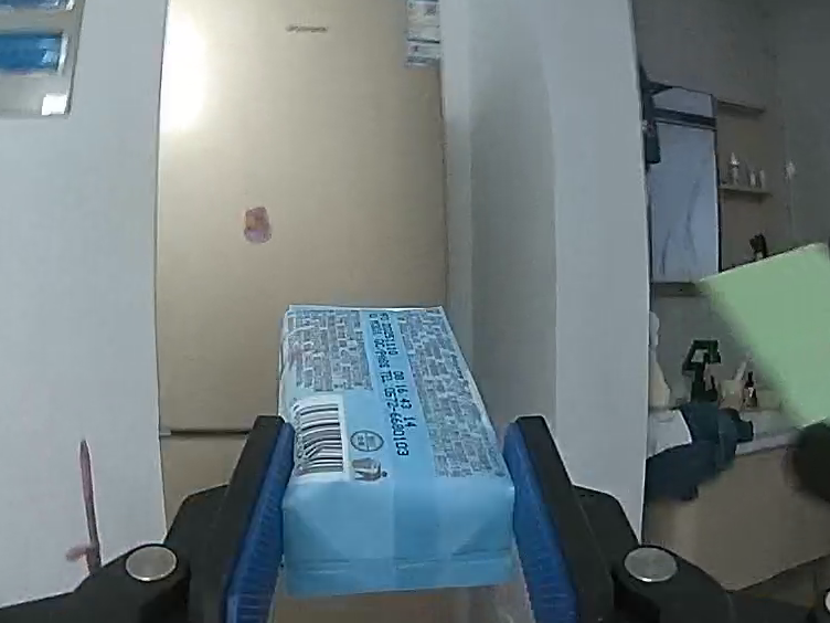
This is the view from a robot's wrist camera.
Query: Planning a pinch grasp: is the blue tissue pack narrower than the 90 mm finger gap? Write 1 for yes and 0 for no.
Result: 1
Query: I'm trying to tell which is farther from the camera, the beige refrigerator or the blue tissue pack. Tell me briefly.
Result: The beige refrigerator, by depth.
